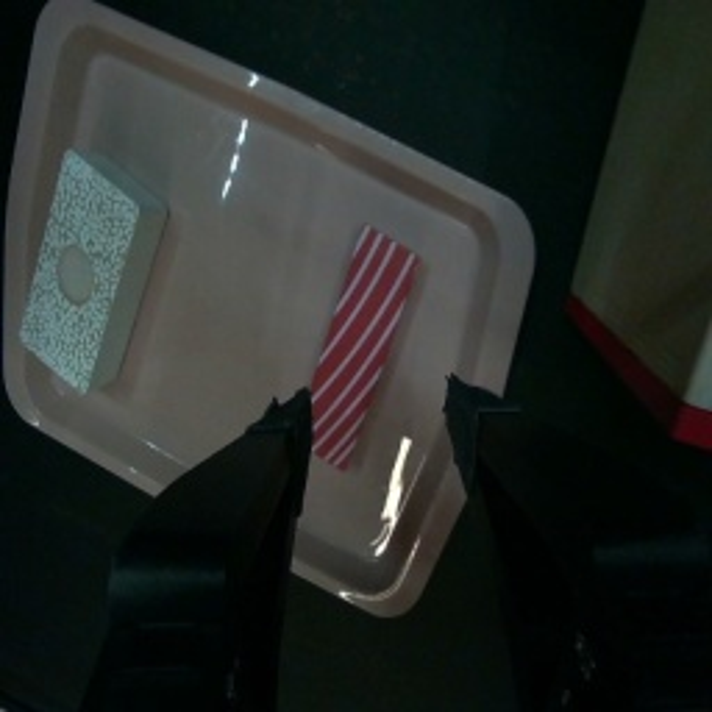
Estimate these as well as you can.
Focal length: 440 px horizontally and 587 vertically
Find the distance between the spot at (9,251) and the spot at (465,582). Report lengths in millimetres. ~273 mm.
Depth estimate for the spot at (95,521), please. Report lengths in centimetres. ~25.6 cm.
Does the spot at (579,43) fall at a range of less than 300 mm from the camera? Yes.
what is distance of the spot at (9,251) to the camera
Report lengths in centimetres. ~23.2 cm.
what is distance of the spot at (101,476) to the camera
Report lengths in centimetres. ~25.1 cm.
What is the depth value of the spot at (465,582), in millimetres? ~218 mm.
